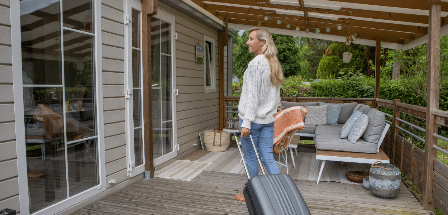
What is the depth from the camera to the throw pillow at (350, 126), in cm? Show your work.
Opposite edges: (358, 110), (341, 138)
Actual span parallel to the image plane: about 44.0 cm
Span in the image = sqrt((358 - 341)^2 + (138 - 110)^2) = 33 px
Focal length: about 310 px
Distance = focal length * actual span / span in the image = 310 * 44.0 / 33 = 413.3 cm
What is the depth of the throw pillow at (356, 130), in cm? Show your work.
Opposite edges: (367, 115), (350, 142)
Actual span parallel to the image plane: about 39.5 cm
Span in the image = sqrt((367 - 350)^2 + (142 - 115)^2) = 32 px
Distance = focal length * actual span / span in the image = 310 * 39.5 / 32 = 382.7 cm
